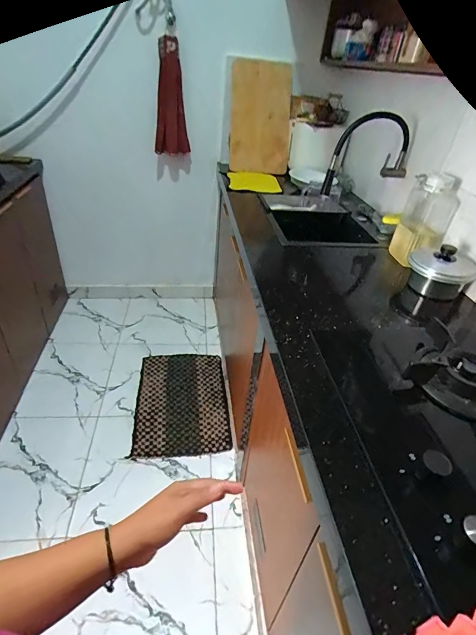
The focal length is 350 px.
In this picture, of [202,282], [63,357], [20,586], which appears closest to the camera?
[20,586]

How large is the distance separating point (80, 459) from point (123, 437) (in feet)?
0.580

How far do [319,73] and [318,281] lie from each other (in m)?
0.963

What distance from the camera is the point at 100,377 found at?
5.700ft

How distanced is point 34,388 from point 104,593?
0.919 m

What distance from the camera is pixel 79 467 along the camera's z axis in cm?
136.3

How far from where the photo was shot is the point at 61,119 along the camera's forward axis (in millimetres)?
1593

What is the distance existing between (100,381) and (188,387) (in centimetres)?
42.9

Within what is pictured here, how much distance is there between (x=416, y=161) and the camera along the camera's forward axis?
3.895 feet

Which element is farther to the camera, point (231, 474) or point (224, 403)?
point (224, 403)

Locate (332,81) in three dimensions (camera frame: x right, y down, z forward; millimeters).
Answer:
(437, -1095, 1624)

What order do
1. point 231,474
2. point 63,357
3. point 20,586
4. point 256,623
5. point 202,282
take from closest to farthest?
point 20,586 → point 256,623 → point 231,474 → point 63,357 → point 202,282

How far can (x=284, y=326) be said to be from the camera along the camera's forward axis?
0.775 meters

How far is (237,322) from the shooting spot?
79.91 inches

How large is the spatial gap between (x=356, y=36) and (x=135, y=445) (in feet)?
5.946

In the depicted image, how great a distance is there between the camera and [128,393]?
1.686 m

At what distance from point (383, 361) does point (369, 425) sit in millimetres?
223

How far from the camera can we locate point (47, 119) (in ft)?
5.028

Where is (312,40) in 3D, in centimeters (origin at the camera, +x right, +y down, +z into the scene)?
(31.2, -116.3, 147.2)

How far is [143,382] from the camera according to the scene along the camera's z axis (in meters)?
1.743

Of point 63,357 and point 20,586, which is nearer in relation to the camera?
point 20,586

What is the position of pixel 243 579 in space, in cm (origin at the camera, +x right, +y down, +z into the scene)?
(1.9, 84.7, 113.1)
